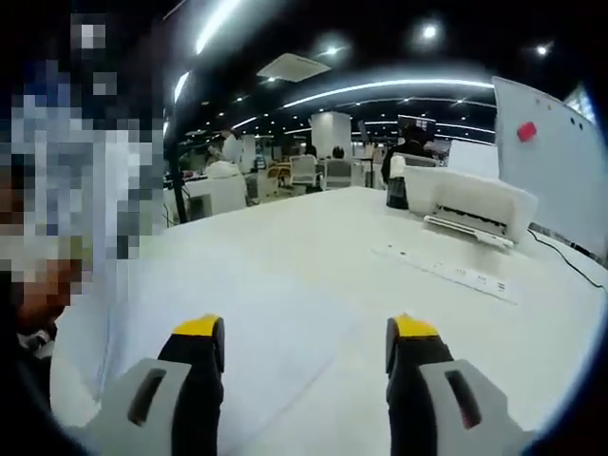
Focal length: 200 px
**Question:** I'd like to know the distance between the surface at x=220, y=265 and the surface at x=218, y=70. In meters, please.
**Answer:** About 3.776 meters.

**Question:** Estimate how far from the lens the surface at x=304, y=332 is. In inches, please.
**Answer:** Close to 7.2 inches.

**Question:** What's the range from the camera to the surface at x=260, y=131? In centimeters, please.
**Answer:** 455.1 centimeters, roughly.

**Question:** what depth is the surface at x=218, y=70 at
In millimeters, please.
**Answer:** Maybe 2393 millimeters.

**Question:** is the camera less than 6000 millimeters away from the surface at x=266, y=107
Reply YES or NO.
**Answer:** YES

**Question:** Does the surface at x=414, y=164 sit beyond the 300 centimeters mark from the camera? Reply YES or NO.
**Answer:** NO

